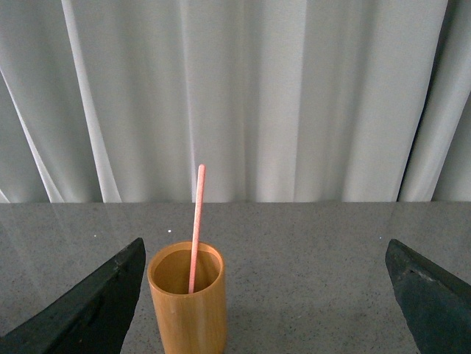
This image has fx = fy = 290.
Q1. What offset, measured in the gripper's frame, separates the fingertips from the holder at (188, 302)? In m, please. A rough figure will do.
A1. 0.05 meters left / 0.17 meters down / 0.10 meters forward

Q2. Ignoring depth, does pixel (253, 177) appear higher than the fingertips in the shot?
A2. yes

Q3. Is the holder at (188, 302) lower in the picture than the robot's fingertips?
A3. yes

